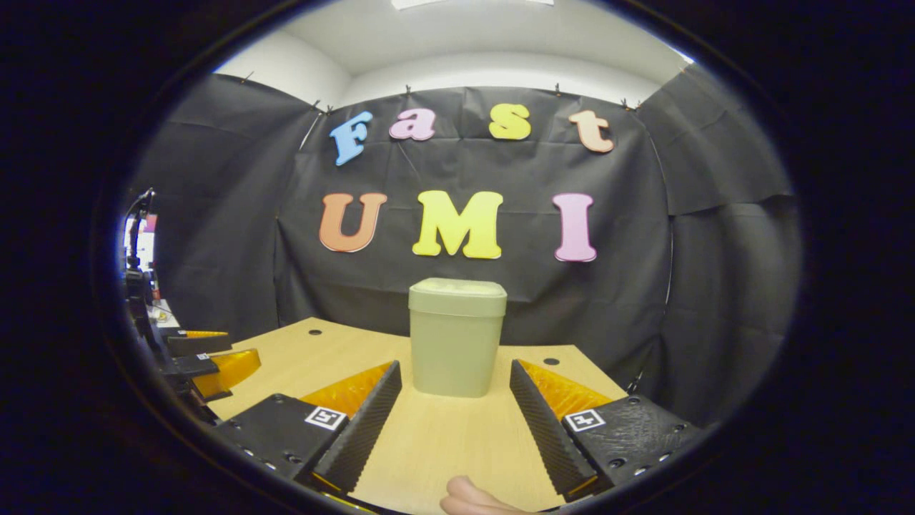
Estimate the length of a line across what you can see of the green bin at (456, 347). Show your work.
True size ≈ 18.6 cm
Edges: (410, 334), (499, 341)
Apparent size = √((499 − 410)² + (341 − 334)²) = 89 px
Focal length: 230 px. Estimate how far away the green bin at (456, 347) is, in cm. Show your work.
Depth = focal length × true size / apparent size = 230 × 18.6 / 89 = 48.1 cm
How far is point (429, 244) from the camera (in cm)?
88.2
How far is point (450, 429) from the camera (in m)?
0.342
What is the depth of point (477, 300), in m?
0.433
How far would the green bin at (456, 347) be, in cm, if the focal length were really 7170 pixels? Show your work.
Depth = focal length × true size / apparent size = 7170 × 18.6 / 89 = 1498.4 cm
